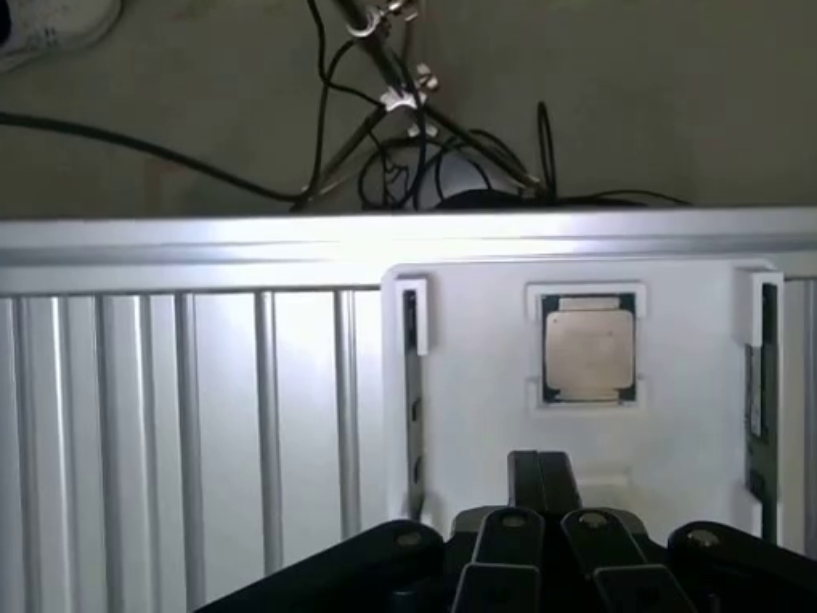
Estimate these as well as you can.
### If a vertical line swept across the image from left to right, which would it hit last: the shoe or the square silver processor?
the square silver processor

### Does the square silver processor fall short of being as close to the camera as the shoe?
no

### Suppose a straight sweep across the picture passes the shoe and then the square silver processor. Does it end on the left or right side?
right

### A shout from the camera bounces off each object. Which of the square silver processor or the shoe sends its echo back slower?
the shoe

